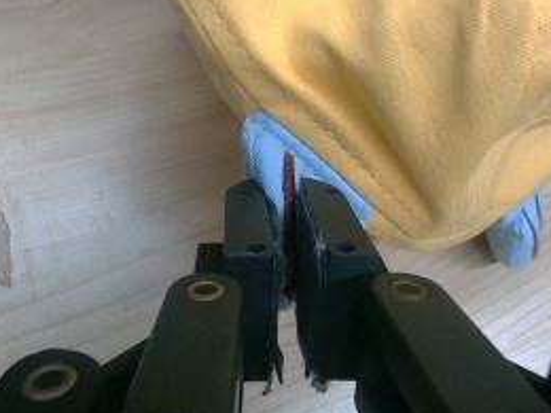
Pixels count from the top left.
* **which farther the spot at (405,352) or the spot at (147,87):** The spot at (147,87).
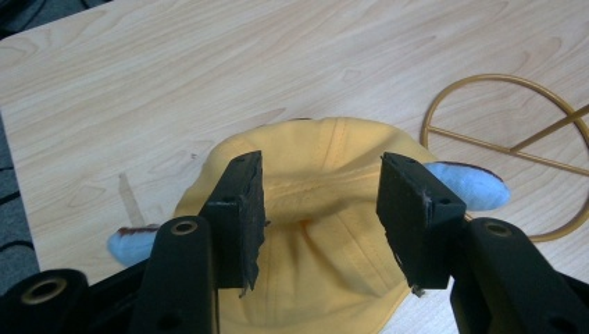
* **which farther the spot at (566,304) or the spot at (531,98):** The spot at (531,98).
